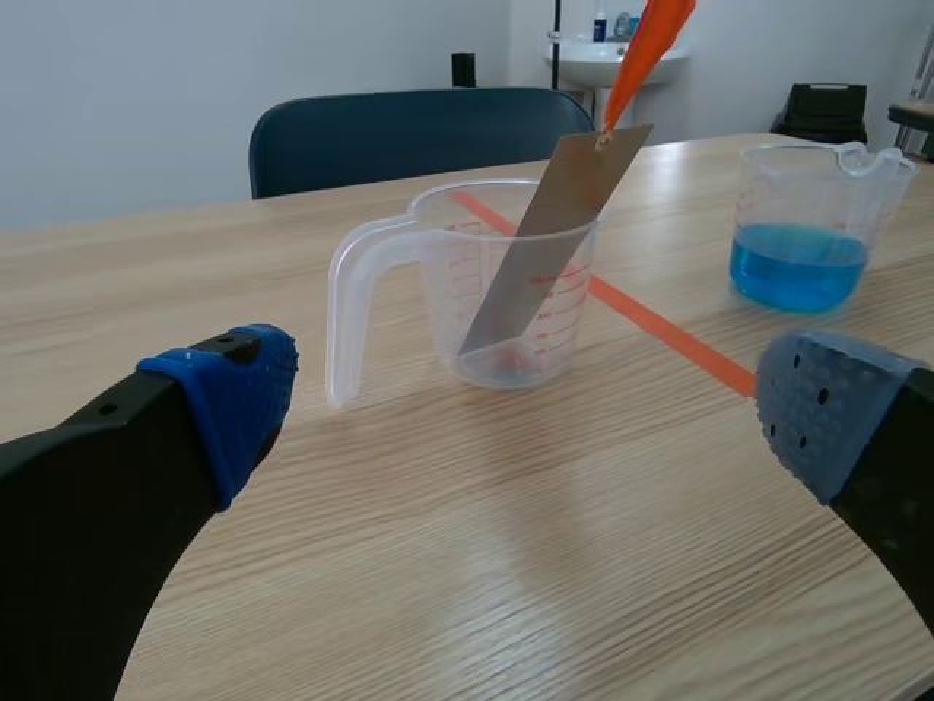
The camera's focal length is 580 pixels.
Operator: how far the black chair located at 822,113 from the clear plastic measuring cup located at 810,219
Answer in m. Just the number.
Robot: 2.365
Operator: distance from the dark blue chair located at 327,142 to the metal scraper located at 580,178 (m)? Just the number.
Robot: 0.540
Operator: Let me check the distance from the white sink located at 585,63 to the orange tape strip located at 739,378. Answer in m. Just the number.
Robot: 2.162
